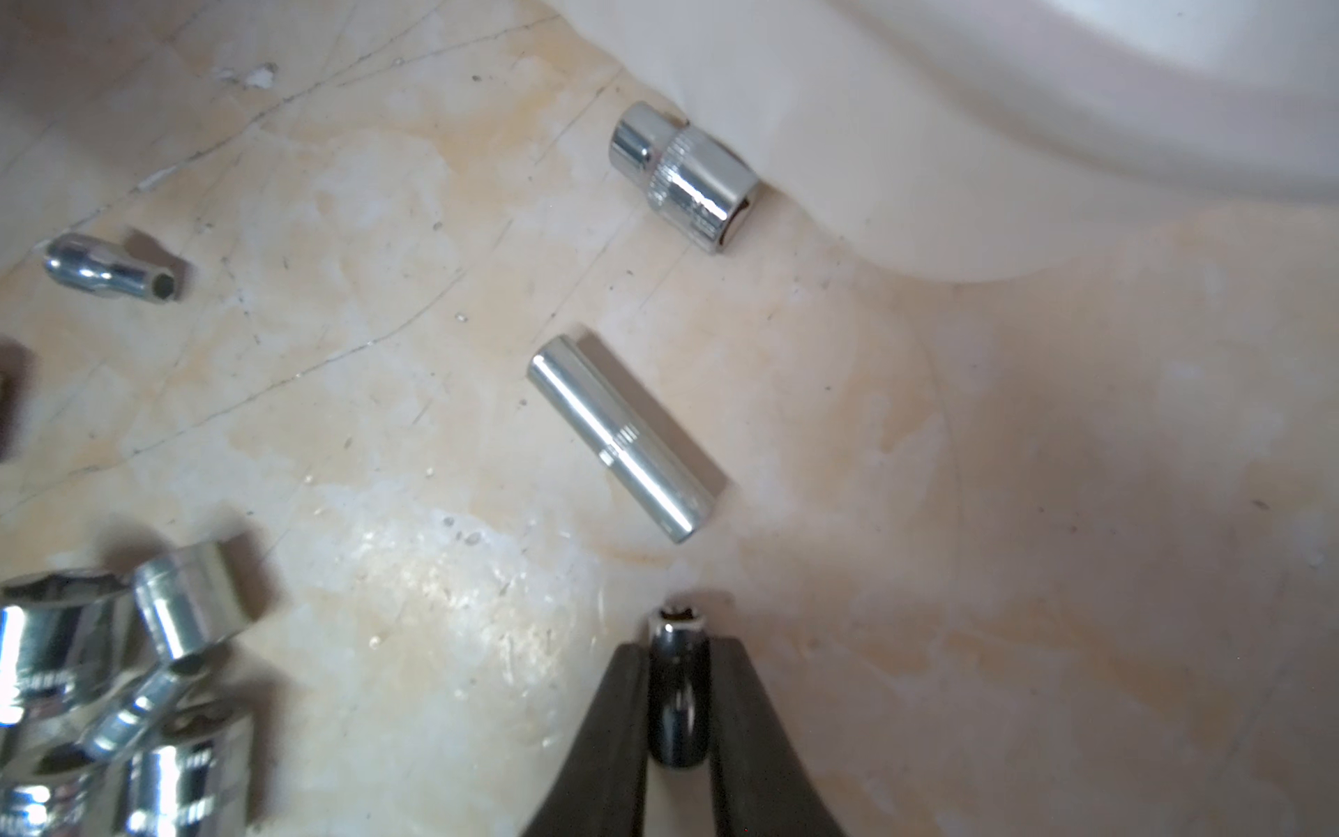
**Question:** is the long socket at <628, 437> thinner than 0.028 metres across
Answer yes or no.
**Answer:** Yes.

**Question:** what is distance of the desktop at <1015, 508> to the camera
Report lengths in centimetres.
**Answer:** 10.2

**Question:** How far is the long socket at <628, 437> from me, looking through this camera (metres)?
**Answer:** 0.095

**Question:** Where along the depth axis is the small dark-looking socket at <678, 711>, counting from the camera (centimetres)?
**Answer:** 8.8

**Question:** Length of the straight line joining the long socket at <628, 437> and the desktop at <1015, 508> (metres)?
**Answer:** 0.085

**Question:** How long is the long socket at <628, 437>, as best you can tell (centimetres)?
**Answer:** 4.7

